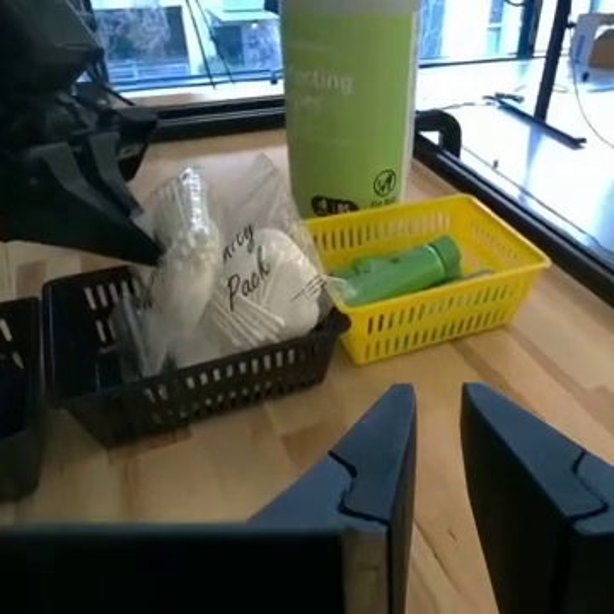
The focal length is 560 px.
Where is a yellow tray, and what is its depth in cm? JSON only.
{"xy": [399, 324], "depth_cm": 34.8}
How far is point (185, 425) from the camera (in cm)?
31.5
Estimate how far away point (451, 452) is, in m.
0.31
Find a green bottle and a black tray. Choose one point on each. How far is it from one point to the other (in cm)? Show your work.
Green bottle: at (350, 40), depth ≈ 37.8 cm
Black tray: at (133, 410), depth ≈ 28.3 cm
Difference in the image plane ≈ 25.8 cm
Depth difference = 37.8 - 28.3 = 9.5 cm
Distance = √(difference in the image plane² + depth difference²) = √(25.8² + 9.5²) = 27.5 cm
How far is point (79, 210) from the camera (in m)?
0.29
